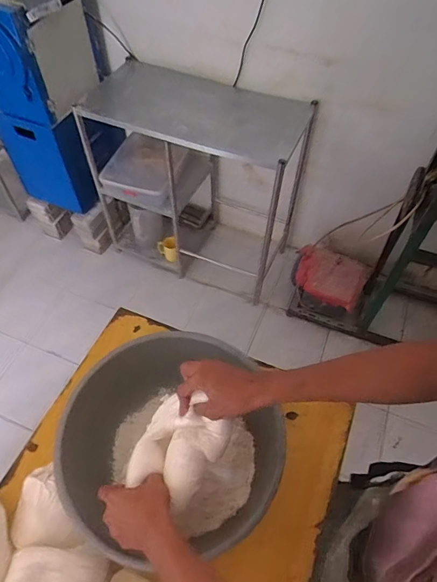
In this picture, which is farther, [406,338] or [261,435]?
[406,338]

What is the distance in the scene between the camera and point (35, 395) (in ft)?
5.265

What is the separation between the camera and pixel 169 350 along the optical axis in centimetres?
78.1

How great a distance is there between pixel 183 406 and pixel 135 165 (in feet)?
4.337

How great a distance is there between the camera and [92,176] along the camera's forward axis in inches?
65.68

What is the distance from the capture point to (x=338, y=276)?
1694 millimetres

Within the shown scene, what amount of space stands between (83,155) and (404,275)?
1.468m

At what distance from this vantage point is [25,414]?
1573 mm

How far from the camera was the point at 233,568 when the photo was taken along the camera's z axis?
684mm

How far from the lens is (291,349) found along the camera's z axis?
2101mm

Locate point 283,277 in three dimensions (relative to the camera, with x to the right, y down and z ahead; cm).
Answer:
(31.3, -6.3, 193.3)

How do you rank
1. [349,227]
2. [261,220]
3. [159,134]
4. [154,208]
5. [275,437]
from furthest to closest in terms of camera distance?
[261,220], [349,227], [154,208], [159,134], [275,437]

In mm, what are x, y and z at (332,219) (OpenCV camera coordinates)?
(566, -353, 1994)

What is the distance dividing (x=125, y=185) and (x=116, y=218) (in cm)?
38.5

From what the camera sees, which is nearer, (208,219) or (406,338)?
(406,338)

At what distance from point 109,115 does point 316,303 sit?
111.2cm

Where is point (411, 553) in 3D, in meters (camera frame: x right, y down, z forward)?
(0.162, 0.221, 0.339)

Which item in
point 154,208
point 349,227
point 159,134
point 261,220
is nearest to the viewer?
point 159,134

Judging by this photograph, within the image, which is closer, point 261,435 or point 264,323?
point 261,435

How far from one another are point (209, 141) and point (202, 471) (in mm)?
1033

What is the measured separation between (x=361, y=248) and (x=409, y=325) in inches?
16.83

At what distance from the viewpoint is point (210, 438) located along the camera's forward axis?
0.587m

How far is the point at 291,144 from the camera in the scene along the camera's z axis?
150.2 centimetres
